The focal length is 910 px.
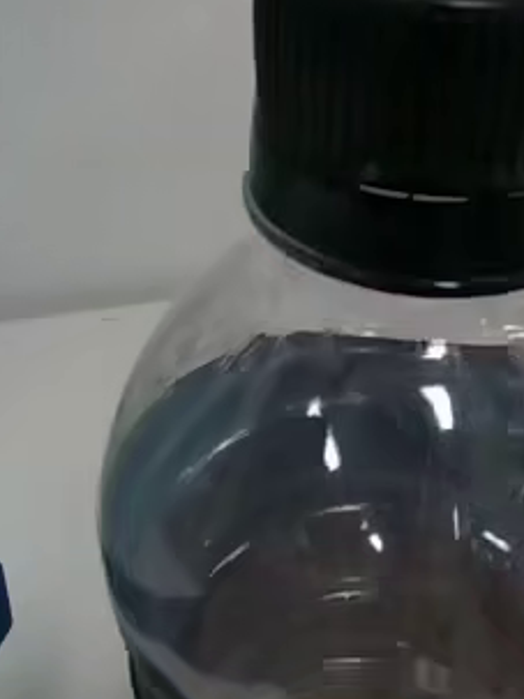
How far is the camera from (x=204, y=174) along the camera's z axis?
0.32 metres

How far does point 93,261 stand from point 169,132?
0.188ft

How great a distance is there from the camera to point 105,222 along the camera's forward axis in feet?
1.07

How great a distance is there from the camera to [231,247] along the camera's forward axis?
0.33 metres

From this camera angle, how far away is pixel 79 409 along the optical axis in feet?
0.99

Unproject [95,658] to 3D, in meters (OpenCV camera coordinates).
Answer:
(-0.041, 0.076, 0.231)

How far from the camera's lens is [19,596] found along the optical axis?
0.808 feet

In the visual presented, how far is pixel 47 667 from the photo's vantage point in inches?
9.04

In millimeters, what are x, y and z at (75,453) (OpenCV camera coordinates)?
(-57, 32, 286)

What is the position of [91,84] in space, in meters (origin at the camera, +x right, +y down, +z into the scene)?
(-0.054, -0.085, 0.294)

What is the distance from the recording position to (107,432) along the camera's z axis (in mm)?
293

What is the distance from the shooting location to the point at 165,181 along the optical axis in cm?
31.9

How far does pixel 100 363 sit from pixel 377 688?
0.24 metres

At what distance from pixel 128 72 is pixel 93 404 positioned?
0.353 feet

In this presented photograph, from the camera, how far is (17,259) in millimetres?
330
